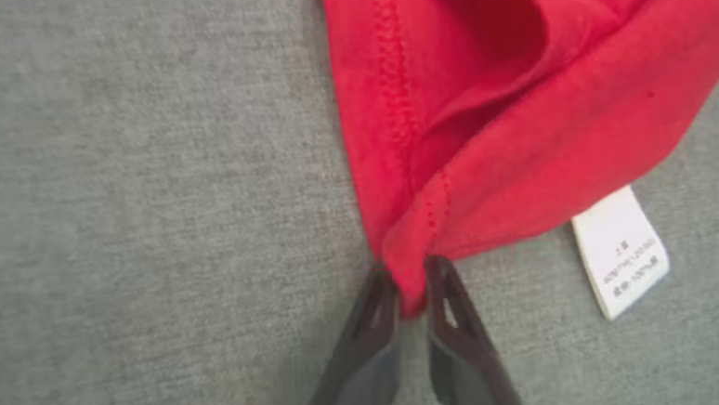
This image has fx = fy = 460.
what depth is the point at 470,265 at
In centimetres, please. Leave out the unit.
11.2
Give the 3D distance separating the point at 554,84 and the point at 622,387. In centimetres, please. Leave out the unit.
8.4
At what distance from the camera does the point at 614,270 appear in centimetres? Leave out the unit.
11.7
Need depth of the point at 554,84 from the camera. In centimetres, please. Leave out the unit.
10.1
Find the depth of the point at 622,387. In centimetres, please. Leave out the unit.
11.4
